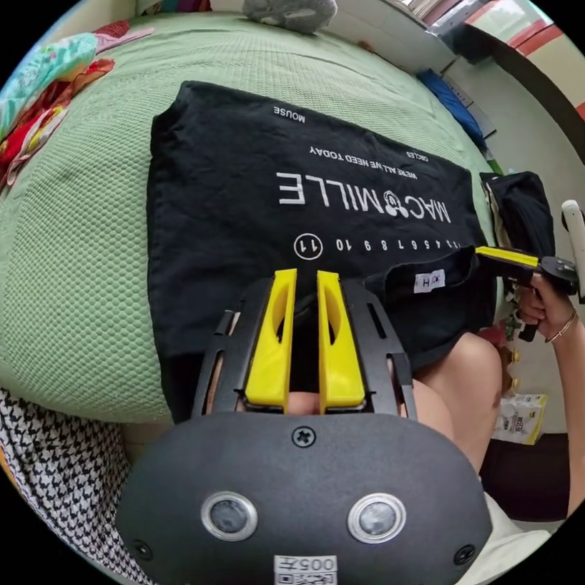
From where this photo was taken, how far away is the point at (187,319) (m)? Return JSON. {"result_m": 0.160}
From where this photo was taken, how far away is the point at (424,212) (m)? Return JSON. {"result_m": 0.274}
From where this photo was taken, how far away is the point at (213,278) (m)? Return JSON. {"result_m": 0.174}
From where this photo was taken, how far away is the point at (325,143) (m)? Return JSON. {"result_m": 0.232}
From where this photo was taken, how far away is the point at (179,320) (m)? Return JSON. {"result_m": 0.157}
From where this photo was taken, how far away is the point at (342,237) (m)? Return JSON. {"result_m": 0.213}
